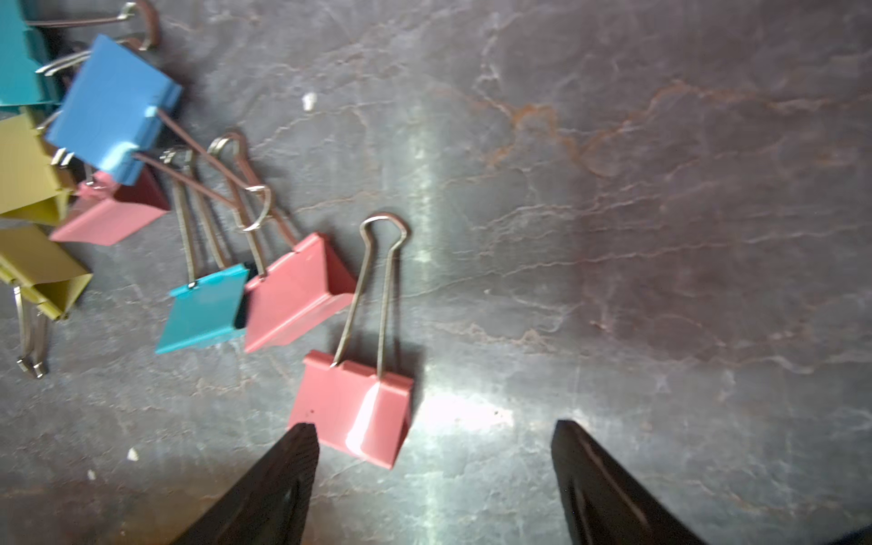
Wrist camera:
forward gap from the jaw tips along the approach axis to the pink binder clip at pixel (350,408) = 0.032 m.
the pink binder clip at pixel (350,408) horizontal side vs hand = Left.
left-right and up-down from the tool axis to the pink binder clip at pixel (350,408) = Left 0.036 m / down 0.023 m.
